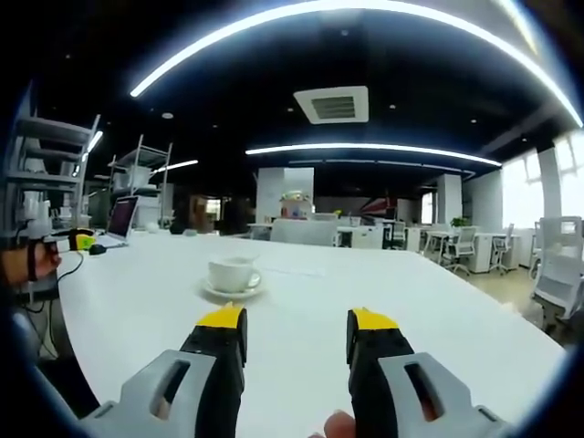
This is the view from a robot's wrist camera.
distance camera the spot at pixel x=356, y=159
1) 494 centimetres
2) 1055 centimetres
1)

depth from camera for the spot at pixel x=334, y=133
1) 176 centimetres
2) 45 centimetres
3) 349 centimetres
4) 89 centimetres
3)

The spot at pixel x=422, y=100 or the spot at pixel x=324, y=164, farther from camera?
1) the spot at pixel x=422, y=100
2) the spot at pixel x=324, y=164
2)

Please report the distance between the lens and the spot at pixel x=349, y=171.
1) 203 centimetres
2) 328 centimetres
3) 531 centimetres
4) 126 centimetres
3)

